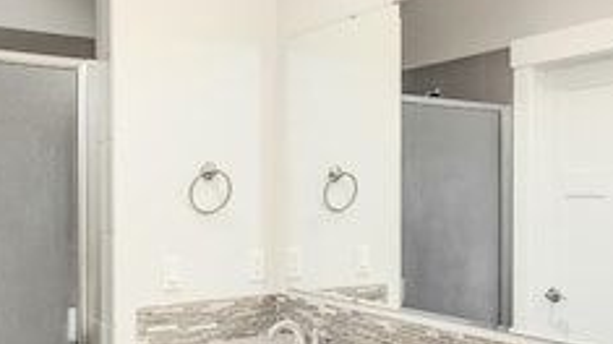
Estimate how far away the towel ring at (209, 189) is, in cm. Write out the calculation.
Edge pixels: (208, 162), (208, 216)
True size ≈ 19.3 cm
Size in the image = 216 - 162 = 54 px
Focal length ≈ 660 px
Depth = focal length * true size / size in the image = 660 * 19.3 / 54 = 235.9 cm
